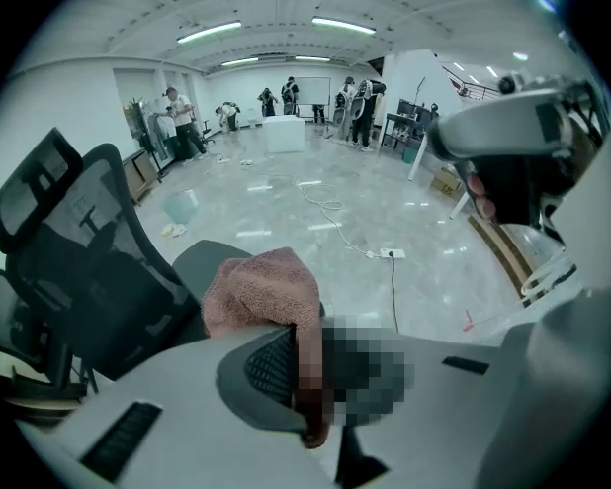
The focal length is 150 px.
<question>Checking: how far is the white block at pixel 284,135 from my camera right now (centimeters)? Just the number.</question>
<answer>235.7</answer>
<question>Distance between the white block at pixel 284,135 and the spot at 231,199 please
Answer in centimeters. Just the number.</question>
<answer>174.0</answer>
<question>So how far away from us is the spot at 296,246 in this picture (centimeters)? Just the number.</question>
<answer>112.3</answer>
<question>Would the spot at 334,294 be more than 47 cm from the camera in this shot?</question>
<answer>Yes.</answer>
